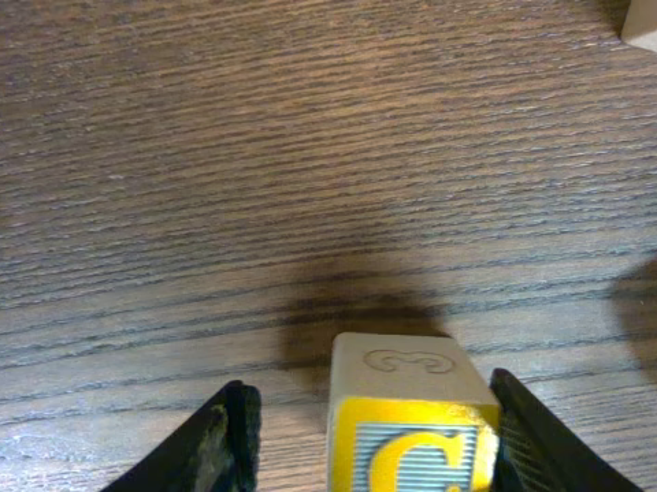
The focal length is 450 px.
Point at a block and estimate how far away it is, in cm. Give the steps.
Location: (415, 410)
Edge pixels: (329, 412), (500, 412)
Size in pixels = 500 - 329 = 171 px
Actual size ≈ 3.0 cm
Distance from the camera = focal length * actual size / size in pixels = 450 * 3.0 / 171 = 7.9 cm
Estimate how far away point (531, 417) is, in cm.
7.6
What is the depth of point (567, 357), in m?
0.110
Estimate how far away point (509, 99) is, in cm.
9.8
